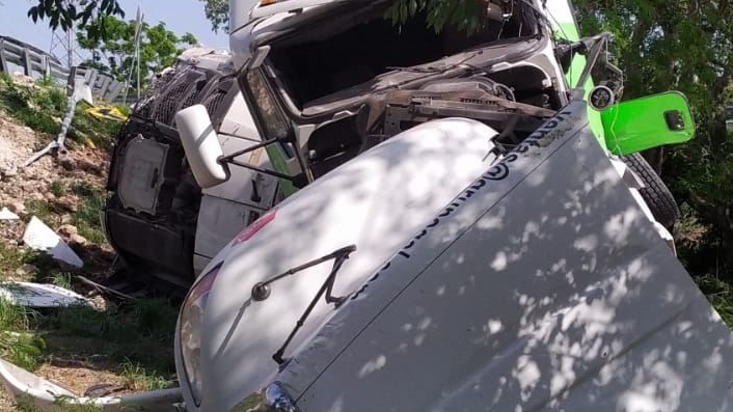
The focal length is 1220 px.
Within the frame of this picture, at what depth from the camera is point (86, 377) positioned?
711cm

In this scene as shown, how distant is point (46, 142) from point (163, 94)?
4.53 metres

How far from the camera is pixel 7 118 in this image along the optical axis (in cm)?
1411

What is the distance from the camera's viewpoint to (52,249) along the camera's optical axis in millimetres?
10834

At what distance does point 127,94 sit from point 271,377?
16469 mm

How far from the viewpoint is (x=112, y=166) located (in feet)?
33.3

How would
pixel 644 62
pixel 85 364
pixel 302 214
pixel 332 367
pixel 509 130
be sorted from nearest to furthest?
pixel 332 367 < pixel 302 214 < pixel 509 130 < pixel 85 364 < pixel 644 62

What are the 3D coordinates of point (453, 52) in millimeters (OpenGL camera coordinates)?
(582, 1035, -8266)

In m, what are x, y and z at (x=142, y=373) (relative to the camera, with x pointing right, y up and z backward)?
(-1.32, -0.99, -7.21)

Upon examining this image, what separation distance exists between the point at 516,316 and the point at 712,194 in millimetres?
9405

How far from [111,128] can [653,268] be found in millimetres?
12212

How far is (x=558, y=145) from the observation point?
4.73 meters

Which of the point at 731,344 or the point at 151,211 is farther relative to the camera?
the point at 151,211

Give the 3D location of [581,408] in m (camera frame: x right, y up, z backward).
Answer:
(0.79, -0.74, -4.49)

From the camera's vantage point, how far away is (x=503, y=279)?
14.8 ft

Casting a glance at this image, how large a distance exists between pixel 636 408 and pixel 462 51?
3907 millimetres

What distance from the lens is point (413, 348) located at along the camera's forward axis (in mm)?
4355

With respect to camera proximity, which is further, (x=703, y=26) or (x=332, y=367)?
(x=703, y=26)

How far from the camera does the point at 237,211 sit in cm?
780

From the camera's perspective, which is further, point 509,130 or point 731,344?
point 509,130

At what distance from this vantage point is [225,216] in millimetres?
7897

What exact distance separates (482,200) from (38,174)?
9.16m

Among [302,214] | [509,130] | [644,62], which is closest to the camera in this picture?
[302,214]
